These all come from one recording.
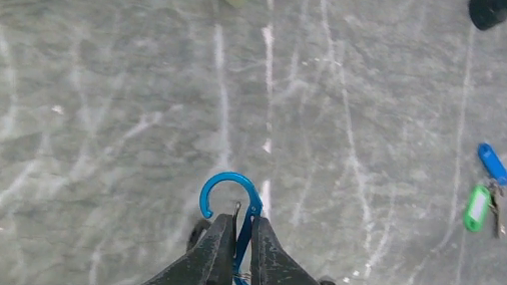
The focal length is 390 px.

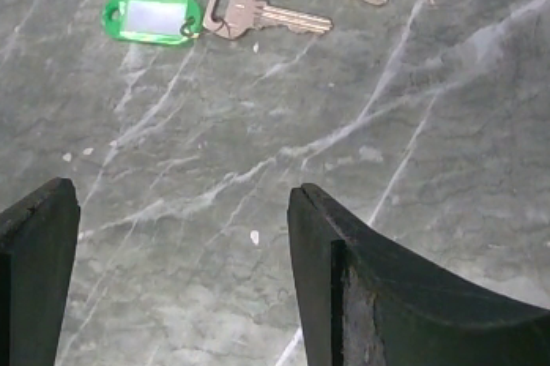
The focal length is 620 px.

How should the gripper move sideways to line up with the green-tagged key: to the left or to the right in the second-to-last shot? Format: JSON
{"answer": "right"}
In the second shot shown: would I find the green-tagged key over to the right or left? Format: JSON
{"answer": "left"}
